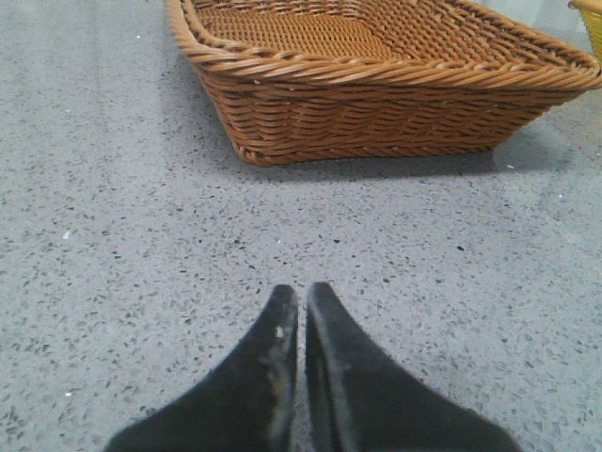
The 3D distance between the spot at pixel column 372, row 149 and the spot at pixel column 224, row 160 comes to 84 millimeters.
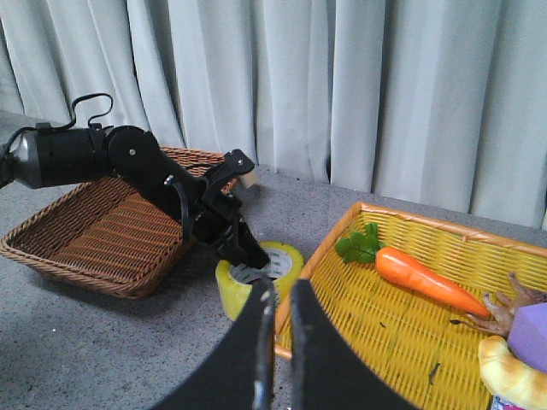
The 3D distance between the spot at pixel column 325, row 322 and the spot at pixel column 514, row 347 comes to 451 millimeters.
